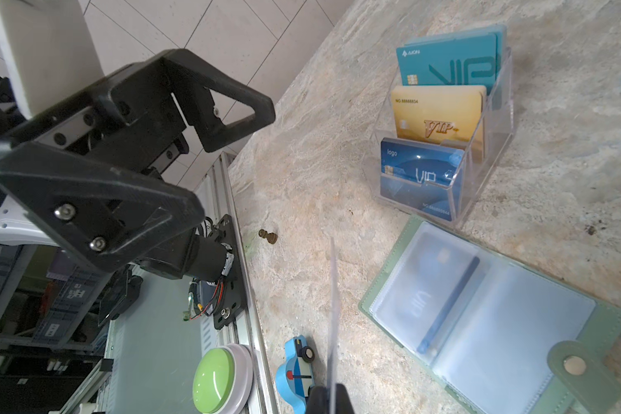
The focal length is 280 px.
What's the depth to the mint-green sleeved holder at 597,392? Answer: It's 149 millimeters away.
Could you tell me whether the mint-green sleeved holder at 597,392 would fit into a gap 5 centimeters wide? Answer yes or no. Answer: no
